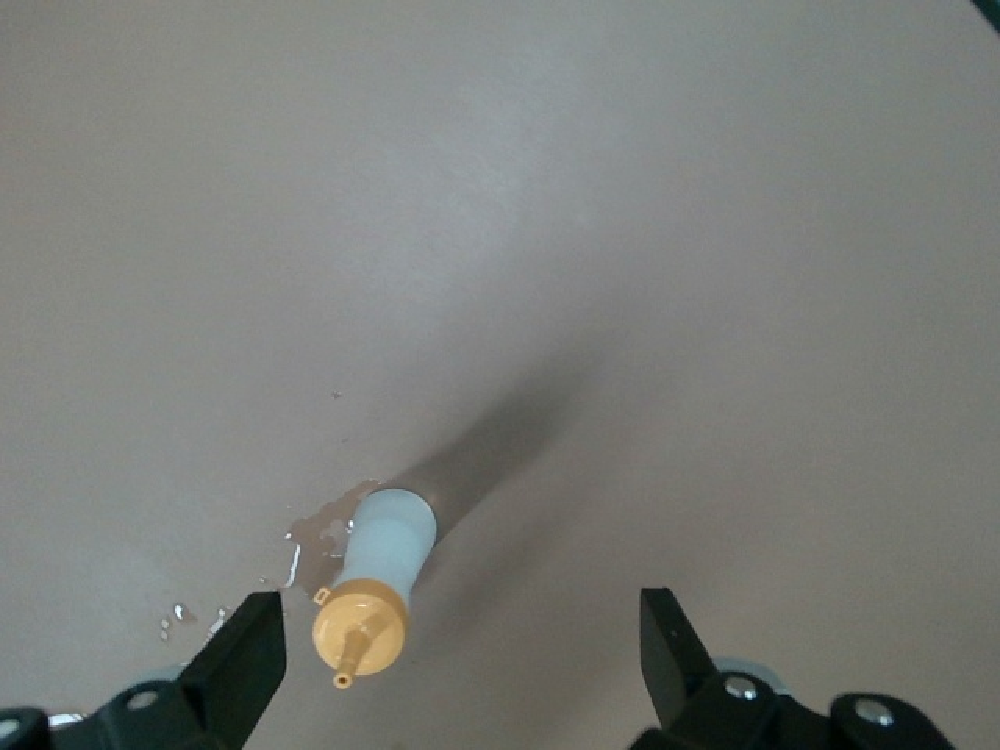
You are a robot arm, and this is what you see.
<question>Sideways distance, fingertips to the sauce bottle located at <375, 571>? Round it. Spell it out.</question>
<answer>left seven centimetres</answer>
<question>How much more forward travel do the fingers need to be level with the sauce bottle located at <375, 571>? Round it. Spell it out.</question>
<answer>twenty-one centimetres</answer>
